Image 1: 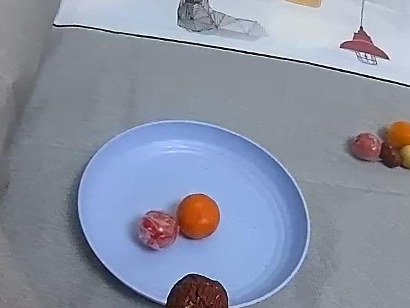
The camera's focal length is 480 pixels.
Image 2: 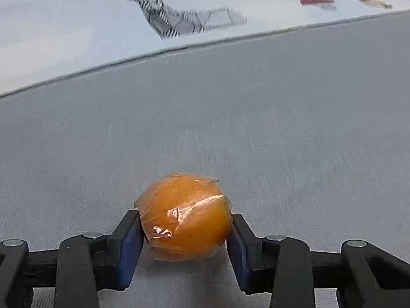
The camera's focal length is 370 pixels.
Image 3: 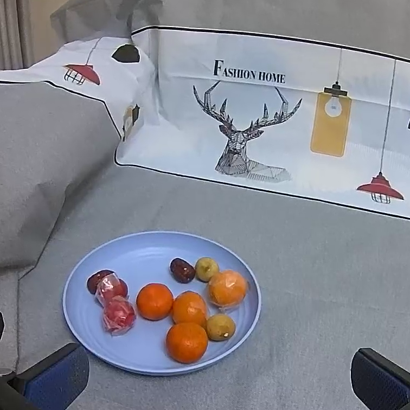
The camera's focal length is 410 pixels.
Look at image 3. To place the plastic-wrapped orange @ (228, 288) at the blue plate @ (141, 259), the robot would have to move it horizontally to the left in the image.
